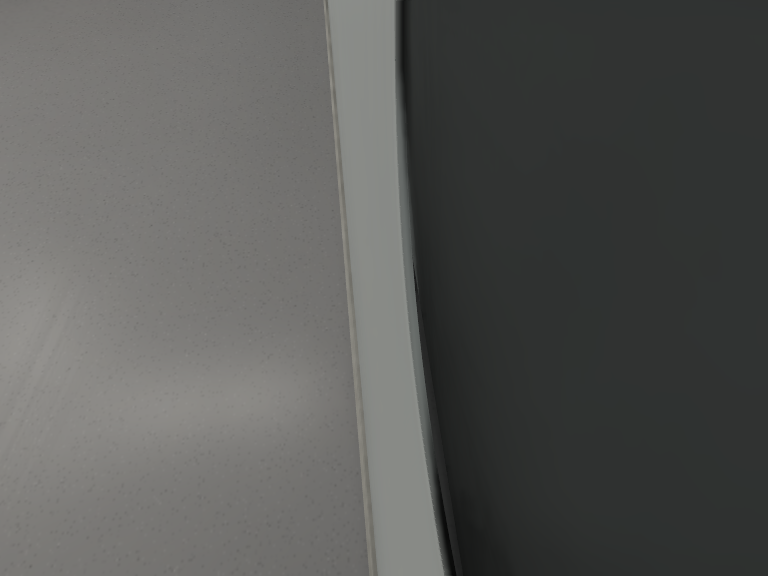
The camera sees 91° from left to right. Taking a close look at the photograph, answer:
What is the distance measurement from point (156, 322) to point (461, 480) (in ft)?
2.429

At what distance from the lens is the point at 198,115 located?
1.117 meters

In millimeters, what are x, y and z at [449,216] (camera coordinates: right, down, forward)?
(103, -113, 592)

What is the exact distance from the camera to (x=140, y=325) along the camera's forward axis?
0.865 metres

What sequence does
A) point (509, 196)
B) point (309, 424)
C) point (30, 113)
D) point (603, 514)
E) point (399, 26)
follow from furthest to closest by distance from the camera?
point (30, 113), point (309, 424), point (509, 196), point (603, 514), point (399, 26)

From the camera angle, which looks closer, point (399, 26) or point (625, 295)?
point (399, 26)

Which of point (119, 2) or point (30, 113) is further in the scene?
point (119, 2)

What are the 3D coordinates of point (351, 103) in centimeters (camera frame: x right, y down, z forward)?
(-0.6, -3.3, 6.8)

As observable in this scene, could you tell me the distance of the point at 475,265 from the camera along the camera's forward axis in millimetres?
490

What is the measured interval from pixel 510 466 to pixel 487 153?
355mm

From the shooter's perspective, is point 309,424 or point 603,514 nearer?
point 603,514

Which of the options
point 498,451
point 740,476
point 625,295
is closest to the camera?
point 740,476

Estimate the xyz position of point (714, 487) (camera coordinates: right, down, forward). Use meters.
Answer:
(0.157, 0.095, 0.178)

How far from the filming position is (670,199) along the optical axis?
0.189 meters

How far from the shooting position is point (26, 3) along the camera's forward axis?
127.4cm

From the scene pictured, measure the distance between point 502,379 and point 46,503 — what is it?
0.891 meters

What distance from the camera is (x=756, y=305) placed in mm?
153

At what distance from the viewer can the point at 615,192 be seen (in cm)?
22.7

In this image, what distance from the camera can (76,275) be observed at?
0.905 m

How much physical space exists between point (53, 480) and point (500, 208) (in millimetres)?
961

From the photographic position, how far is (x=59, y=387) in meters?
0.805

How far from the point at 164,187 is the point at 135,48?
581 millimetres

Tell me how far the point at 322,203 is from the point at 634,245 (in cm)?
88.4
